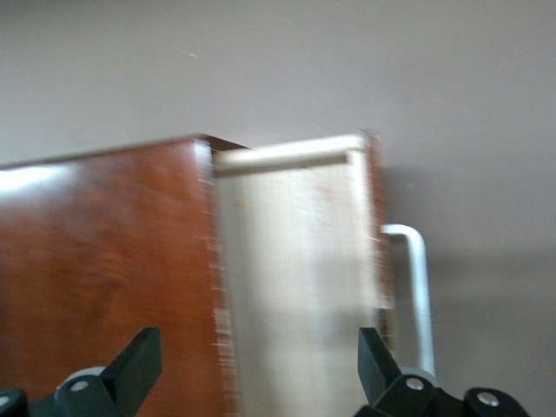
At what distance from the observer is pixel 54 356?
0.316m

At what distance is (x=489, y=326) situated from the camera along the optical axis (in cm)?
41.7

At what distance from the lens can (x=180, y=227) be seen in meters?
0.275

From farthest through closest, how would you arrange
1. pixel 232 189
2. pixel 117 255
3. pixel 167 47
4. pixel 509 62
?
1. pixel 167 47
2. pixel 509 62
3. pixel 232 189
4. pixel 117 255

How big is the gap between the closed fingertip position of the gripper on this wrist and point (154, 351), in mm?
49

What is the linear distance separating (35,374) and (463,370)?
48.5cm

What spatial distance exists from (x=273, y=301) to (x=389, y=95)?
0.292 metres

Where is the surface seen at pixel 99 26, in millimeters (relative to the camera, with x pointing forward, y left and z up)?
(516, 280, 288)

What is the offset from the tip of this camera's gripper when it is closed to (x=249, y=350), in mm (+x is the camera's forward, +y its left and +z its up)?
(180, 21, -80)

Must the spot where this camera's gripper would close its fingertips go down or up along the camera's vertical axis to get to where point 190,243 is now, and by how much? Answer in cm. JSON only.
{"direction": "up", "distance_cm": 3.7}

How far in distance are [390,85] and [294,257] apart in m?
0.255

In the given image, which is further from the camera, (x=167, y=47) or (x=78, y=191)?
(x=167, y=47)

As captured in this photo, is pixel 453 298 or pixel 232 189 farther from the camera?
pixel 453 298

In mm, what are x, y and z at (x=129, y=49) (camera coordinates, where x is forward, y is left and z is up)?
(506, 229, 246)

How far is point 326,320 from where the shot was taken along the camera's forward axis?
332 millimetres

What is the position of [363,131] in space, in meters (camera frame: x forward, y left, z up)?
(0.435, -0.107, 0.104)

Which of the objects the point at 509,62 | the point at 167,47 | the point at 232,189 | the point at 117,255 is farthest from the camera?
the point at 167,47

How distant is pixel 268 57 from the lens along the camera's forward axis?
45.7cm

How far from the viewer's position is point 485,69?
0.397 m

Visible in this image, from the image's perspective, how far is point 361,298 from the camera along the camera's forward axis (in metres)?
0.322

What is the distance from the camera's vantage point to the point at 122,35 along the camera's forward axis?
50.7 cm

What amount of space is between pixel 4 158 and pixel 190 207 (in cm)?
51.9

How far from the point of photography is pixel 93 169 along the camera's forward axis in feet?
0.954

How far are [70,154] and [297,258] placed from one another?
1.449ft

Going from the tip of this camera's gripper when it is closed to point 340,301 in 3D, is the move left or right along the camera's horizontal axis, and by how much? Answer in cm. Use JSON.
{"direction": "right", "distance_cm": 6.9}

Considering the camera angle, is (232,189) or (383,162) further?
(383,162)

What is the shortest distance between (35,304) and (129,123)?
30.0 centimetres
